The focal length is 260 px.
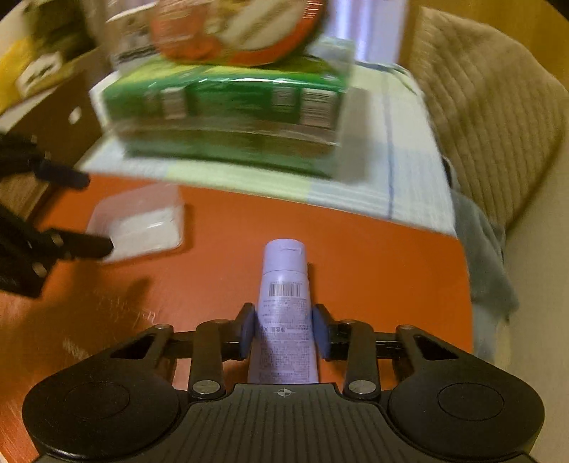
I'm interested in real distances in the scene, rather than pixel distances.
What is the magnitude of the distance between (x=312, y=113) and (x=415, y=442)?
21.1 cm

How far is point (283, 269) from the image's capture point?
144mm

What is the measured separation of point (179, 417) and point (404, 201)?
24.1 cm

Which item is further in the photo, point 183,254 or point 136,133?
point 136,133

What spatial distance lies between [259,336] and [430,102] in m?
0.545

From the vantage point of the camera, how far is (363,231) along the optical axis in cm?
21.0

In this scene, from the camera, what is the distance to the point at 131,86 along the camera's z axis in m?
0.203

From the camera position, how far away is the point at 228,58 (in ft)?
0.647

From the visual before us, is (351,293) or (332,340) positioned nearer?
(332,340)

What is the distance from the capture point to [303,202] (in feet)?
0.748

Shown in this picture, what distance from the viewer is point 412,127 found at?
0.316 metres

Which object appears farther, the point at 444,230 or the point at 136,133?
the point at 136,133

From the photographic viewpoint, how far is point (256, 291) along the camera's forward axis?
180 mm

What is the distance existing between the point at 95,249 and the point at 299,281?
0.429 feet

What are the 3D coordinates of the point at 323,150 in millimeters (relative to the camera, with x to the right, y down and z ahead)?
(34, -83, 219)

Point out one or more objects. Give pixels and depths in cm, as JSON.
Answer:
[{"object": "lilac tube", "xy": [282, 306], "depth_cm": 13.2}]

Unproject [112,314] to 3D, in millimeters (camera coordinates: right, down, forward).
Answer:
(-129, 51, 166)

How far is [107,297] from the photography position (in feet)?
0.572
